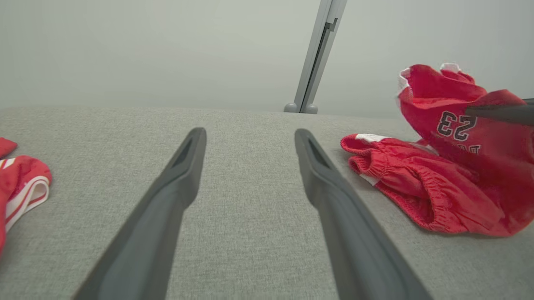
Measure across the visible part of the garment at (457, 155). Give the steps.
True size ≈ 15.7 cm
Opposite edges: (408, 214), (510, 93)
Size in the image = √((510 − 408)² + (214 − 93)²) = 158 px
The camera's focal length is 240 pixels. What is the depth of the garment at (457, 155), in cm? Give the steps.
Depth = focal length × true size ÷ size in the image = 240 × 15.7 ÷ 158 = 23.8 cm
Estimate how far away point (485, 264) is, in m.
0.212
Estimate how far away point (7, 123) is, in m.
0.308
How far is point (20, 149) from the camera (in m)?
0.260
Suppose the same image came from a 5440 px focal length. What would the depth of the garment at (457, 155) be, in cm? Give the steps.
Depth = focal length × true size ÷ size in the image = 5440 × 15.7 ÷ 158 = 540.6 cm
